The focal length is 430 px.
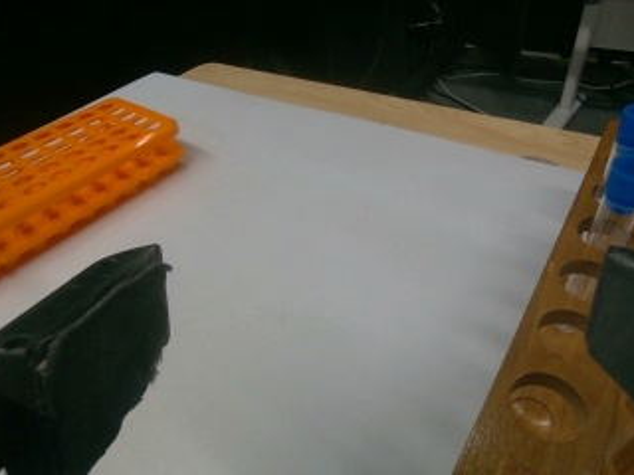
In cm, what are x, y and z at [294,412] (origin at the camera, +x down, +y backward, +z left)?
(9.4, -23.2, 1.2)

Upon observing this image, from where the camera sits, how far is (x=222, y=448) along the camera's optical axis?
0.732ft

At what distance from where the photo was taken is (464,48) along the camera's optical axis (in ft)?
6.724

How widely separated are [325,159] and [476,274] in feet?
0.621

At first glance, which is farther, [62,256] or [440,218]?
[62,256]

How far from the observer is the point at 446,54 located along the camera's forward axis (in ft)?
6.309

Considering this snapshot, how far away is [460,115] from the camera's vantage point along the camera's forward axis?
1.567 feet

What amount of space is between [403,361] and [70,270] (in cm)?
26.6

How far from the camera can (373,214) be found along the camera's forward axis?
34.2 centimetres

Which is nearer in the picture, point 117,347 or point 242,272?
point 117,347

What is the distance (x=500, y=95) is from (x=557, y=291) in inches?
72.00

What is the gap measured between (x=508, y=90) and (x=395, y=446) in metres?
1.891

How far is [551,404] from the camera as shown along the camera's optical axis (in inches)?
5.34

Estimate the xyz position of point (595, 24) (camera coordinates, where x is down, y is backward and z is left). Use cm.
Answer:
(-68.7, -134.5, -89.8)

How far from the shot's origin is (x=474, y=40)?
188.5cm

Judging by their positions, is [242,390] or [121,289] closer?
[121,289]

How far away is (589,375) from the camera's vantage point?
13.7 cm
